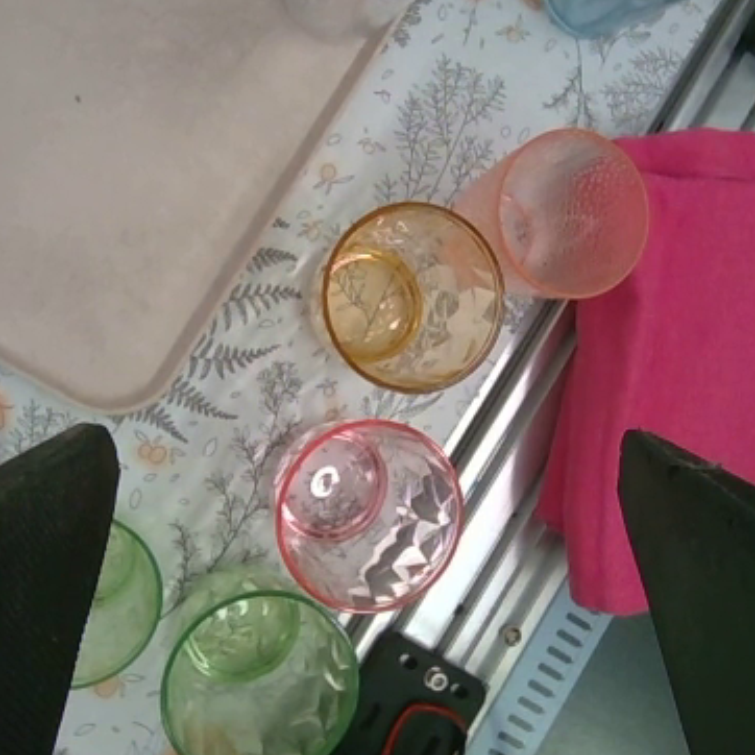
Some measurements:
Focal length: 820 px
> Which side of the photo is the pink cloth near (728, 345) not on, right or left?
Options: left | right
left
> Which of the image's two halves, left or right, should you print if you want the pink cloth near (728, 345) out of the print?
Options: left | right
left
